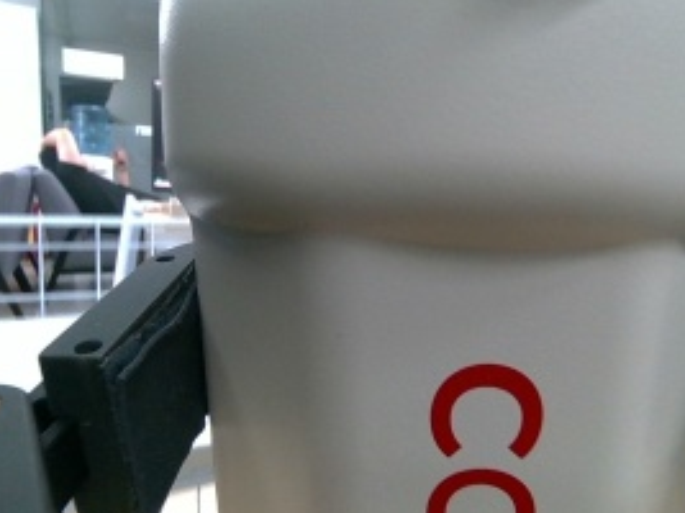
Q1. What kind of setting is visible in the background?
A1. It looks like an indoor room, such as an office or lab, with chairs and a water cooler.

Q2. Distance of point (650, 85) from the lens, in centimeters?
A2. 5

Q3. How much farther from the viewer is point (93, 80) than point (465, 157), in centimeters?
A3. 395

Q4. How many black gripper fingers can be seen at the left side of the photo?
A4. One black gripper finger can be seen.

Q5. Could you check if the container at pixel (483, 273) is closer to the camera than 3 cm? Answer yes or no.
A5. no

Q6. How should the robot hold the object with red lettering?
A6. Grip it evenly from both sides with gentle pressure, and keep it steady in case it holds something.

